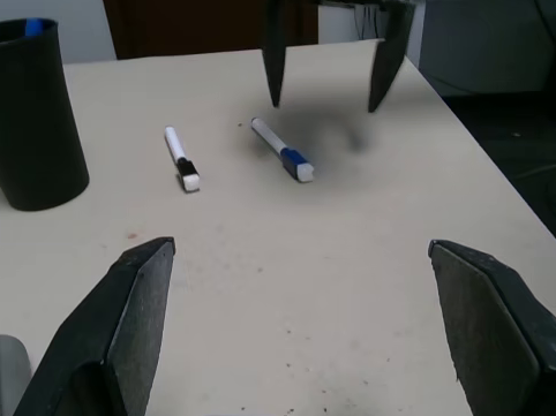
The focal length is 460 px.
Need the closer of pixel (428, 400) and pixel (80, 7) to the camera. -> Pixel (428, 400).
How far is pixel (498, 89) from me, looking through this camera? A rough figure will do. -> 2.1 meters.
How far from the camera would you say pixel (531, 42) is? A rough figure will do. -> 2.0 meters.
